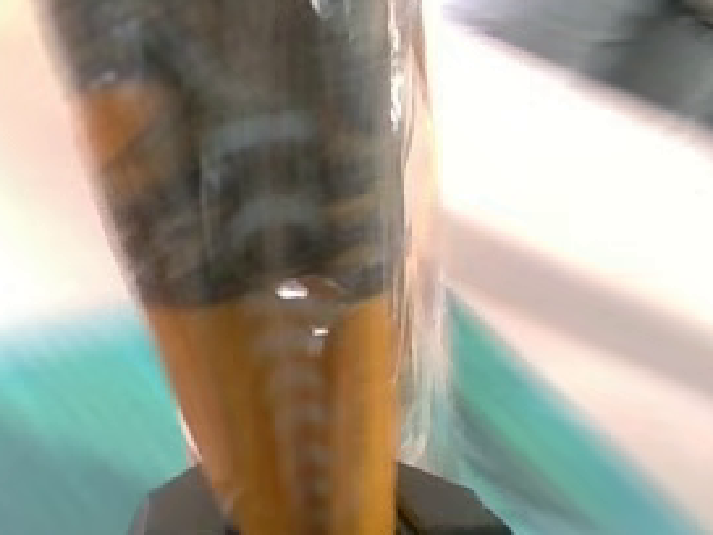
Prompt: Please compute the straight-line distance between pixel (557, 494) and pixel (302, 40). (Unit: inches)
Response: 8.9 inches

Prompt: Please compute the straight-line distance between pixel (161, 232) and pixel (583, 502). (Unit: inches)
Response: 9.1 inches

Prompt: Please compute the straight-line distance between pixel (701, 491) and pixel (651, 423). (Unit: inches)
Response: 1.0 inches

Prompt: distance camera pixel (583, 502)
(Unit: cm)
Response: 27.9 centimetres

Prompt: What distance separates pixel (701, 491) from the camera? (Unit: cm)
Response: 31.3 centimetres

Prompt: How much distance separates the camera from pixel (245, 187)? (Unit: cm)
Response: 6.7 centimetres

